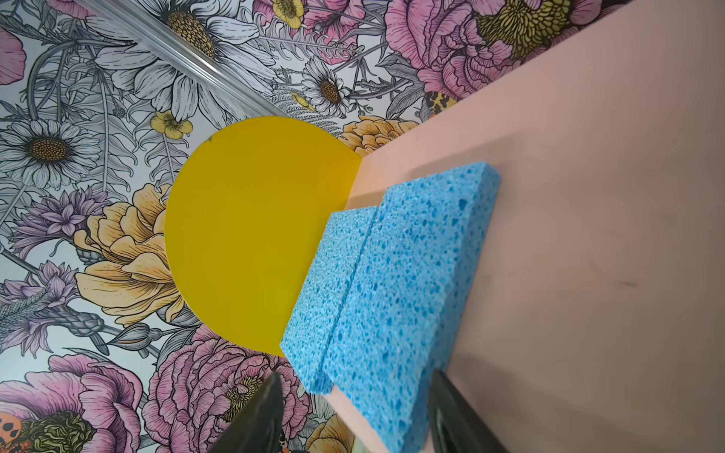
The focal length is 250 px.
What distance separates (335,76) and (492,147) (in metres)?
0.452

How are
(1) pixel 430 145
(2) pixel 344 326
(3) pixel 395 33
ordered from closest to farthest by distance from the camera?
(2) pixel 344 326, (1) pixel 430 145, (3) pixel 395 33

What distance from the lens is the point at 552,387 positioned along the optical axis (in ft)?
0.252

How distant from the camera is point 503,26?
0.330 m

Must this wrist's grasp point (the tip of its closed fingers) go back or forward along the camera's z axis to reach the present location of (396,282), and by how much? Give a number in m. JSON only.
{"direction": "forward", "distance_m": 0.037}

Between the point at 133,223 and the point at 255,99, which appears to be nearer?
the point at 133,223

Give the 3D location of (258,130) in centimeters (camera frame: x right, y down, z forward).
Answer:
(-8.3, -8.8, 21.8)

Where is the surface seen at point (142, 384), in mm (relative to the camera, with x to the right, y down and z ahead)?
(-410, 259, 486)

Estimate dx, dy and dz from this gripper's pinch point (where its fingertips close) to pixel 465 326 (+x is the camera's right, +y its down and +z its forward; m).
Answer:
(0.048, -0.016, 0.013)

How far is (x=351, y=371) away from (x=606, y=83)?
16.0 cm

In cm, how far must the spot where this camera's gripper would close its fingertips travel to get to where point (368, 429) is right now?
4.9

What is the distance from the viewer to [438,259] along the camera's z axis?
0.377 ft

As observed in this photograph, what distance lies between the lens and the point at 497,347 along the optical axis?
0.094m

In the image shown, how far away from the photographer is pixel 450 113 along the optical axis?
0.173 meters

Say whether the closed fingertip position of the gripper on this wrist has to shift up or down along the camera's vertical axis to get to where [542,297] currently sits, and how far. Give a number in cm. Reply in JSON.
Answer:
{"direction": "up", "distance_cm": 3.2}

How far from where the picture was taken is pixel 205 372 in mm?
542

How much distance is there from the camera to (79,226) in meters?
0.451

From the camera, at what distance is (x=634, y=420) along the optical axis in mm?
62

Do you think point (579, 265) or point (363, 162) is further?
point (363, 162)

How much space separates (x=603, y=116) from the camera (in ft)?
0.307

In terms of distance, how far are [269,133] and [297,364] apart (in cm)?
17.8

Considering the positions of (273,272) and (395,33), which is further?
(395,33)

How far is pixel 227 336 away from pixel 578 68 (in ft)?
0.854

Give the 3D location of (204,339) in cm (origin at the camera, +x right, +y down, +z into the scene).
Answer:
(-32.4, 19.9, 54.5)

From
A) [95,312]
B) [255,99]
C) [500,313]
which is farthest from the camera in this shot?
[255,99]

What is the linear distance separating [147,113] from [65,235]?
0.841 ft

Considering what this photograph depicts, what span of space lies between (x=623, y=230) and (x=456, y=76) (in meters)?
0.422
